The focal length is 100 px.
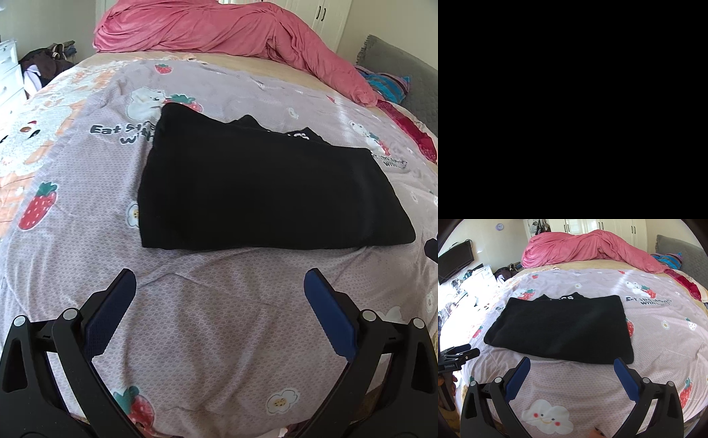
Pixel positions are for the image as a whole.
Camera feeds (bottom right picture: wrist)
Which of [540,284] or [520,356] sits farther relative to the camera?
[540,284]

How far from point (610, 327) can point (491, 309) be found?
24.06 inches

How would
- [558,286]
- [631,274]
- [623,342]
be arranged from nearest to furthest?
[623,342] < [558,286] < [631,274]

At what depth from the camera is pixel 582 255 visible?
2.995ft

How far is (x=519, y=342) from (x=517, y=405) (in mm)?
160

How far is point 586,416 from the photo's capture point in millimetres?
123

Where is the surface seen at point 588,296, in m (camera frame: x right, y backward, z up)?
(0.062, -0.368, 0.125)

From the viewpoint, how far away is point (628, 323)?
256mm

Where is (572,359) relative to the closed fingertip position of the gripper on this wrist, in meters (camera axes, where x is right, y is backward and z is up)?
(0.000, -0.069, -0.023)

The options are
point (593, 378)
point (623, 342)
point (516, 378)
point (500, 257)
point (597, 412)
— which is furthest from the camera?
point (500, 257)

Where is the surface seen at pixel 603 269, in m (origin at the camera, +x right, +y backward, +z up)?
(0.211, -0.587, 0.405)

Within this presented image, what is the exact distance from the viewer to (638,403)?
4.1 cm

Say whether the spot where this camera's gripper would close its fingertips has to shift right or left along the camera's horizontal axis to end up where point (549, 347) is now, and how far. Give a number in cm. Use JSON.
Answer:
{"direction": "left", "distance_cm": 5.3}

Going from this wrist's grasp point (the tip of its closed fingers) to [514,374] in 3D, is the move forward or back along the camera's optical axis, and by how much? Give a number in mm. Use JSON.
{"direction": "back", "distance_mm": 56}

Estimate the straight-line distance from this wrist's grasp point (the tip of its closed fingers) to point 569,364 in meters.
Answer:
0.080

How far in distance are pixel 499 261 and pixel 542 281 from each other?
6.741ft

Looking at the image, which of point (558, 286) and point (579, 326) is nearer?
point (579, 326)

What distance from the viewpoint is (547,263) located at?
0.993 metres

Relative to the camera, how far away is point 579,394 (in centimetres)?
15.5

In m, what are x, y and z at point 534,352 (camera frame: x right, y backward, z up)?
(-0.086, -0.222, -0.052)

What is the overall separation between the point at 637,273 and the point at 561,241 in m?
0.865

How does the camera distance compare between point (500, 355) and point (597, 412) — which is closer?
point (597, 412)

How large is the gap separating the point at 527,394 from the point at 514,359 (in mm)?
98

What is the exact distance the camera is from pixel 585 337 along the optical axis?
0.231 meters

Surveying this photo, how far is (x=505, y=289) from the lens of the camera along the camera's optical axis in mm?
661

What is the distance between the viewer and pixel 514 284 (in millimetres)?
675

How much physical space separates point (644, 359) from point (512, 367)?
0.299 m
